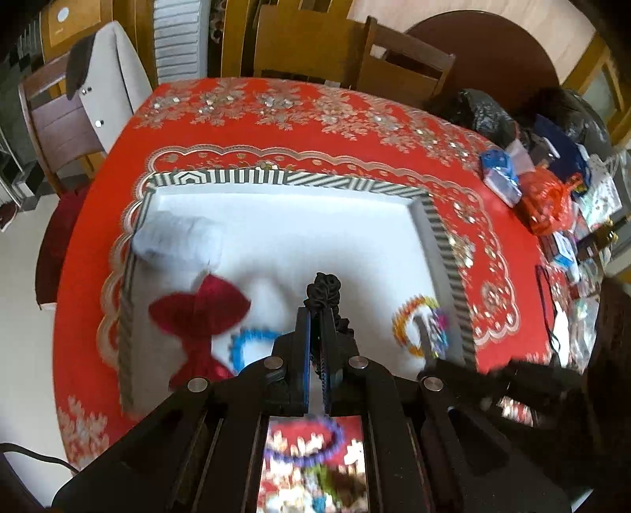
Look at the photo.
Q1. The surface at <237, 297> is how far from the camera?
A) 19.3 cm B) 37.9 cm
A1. A

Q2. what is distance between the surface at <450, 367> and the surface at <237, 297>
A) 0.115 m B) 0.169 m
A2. B

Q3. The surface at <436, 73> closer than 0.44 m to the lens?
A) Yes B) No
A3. B

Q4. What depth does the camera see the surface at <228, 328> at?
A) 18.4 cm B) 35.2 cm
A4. A

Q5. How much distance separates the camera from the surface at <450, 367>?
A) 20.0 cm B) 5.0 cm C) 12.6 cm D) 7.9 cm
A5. C

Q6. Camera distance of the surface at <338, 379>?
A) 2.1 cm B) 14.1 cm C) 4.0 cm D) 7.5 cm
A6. D

